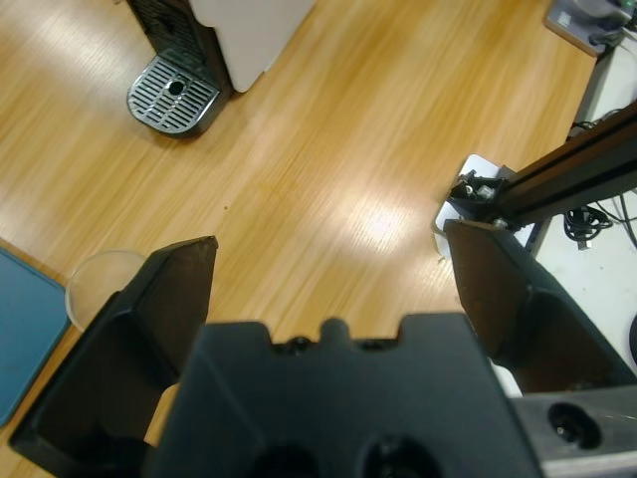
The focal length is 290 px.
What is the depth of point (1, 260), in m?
0.304
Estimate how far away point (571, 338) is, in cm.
6.6
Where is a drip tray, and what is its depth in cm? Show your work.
Location: (169, 99)
Edge pixels: (136, 80), (209, 122)
Size in pixels = √((209 − 136)² + (122 − 80)²) = 84 px
True size ≈ 8.8 cm
Distance from the camera = focal length × true size / size in pixels = 290 × 8.8 / 84 = 30.4 cm
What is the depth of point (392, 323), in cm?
33.8
